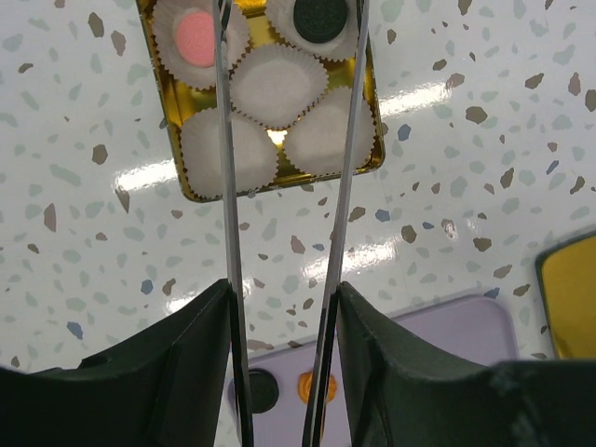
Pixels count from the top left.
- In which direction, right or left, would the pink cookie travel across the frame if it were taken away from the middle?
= left
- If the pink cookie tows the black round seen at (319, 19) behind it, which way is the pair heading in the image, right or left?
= left
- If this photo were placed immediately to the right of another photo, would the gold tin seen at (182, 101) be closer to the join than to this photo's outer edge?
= yes
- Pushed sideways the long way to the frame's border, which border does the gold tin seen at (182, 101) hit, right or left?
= right
